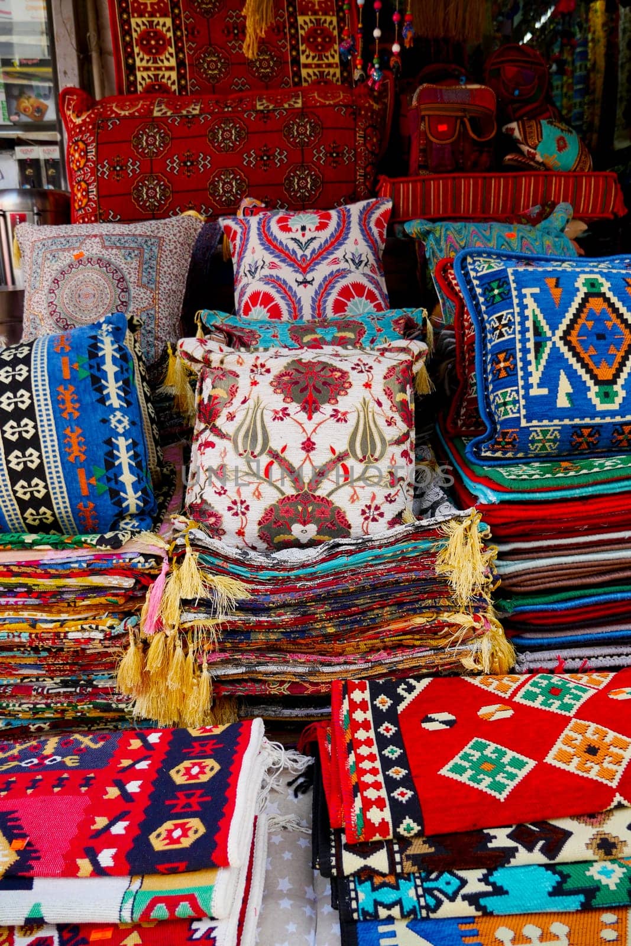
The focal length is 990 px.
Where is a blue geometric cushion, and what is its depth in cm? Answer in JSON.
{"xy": [315, 329], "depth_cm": 177.1}
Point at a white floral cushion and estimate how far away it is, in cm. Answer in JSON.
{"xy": [304, 444], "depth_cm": 156.2}
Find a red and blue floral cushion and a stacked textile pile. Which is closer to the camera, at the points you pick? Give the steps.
Red and blue floral cushion: at (310, 263), depth ≈ 193.1 cm
Stacked textile pile: at (334, 612), depth ≈ 147.6 cm
Depths: 147.6 < 193.1
Closer: stacked textile pile
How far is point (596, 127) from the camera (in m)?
2.631
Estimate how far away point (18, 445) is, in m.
1.549
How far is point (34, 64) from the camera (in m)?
2.866
